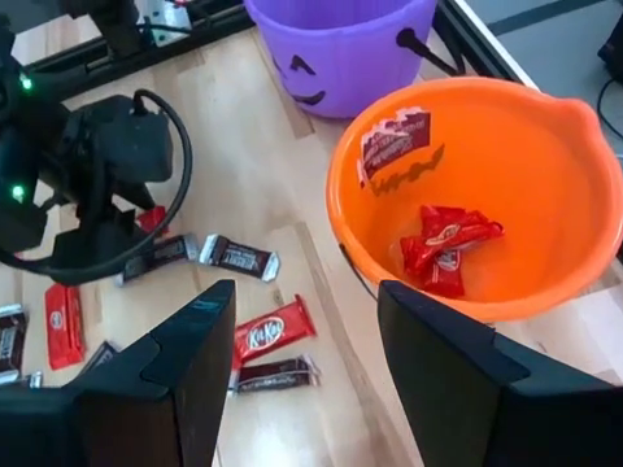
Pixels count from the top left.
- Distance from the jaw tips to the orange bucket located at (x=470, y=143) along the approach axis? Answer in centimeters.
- About 22.8 cm.
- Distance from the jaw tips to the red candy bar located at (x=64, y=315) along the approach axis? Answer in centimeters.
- About 26.0 cm.
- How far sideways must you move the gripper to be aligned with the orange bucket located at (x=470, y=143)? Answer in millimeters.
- Right 136 mm.
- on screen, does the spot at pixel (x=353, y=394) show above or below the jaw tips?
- Below.
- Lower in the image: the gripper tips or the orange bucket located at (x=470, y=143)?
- The gripper tips.
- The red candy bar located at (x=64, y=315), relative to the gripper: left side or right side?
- Left.
